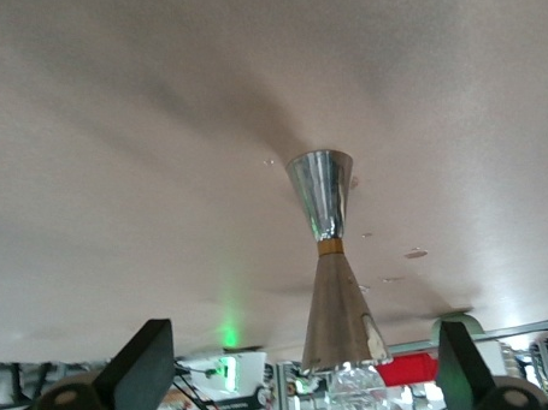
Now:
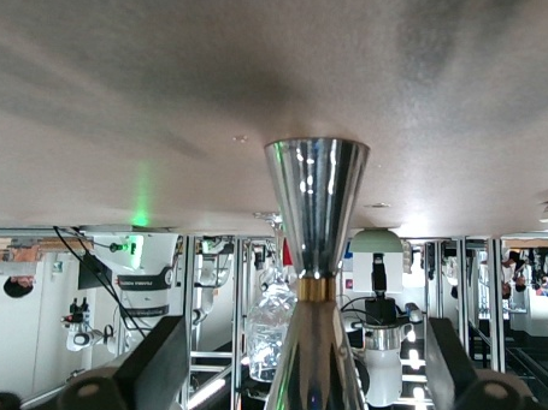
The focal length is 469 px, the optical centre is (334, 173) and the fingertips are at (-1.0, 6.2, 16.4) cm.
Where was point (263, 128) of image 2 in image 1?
[278, 148]
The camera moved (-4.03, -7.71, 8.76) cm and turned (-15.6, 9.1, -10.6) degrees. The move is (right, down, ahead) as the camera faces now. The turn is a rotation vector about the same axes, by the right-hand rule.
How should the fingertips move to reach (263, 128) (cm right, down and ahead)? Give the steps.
Same point in image 1: (278, 148)
Lens distortion: small
With the camera's turn undone = (278, 148) rotated by (15.6, -9.1, 10.6) degrees = (213, -6)
Parallax in y = -6 - 128 = -134 px
Pixels from centre = -6 - 173 = -179 px
Depth = (focal length · move down - pixels from centre · move ahead) / parallax = (469 · (-7.71) - (-179) · 8.76) / (-134) = (-3615.99 - (-1568.04)) / (-134) = -2047.95 / (-134) = 15.3 cm
Right of the camera = (x - centre x) · depth / focal length = (263 - 334) · 15.3 / 469 = -2.3 cm
Down from the camera = (y - centre y) · depth / focal length = (128 - 173) · 15.3 / 469 = -1.5 cm
From the fingertips = (right, down, depth) - fingertips = (-2.3, -1.5, 15.3) - (-1.0, 6.2, 16.4) = (-1.3, -7.7, -1.1) cm
Between the fingers? no
